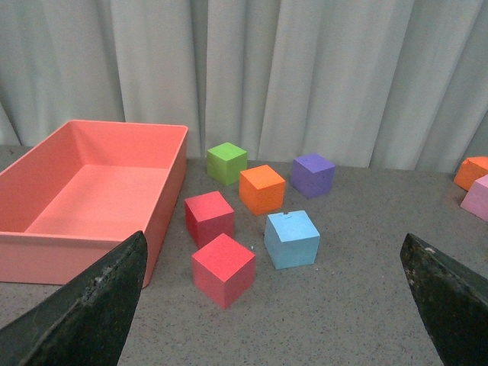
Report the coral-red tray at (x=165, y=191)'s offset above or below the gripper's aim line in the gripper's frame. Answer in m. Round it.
down 0.16m
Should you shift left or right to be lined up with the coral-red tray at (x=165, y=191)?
left
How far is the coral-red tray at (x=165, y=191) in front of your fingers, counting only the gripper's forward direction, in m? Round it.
~0.31m
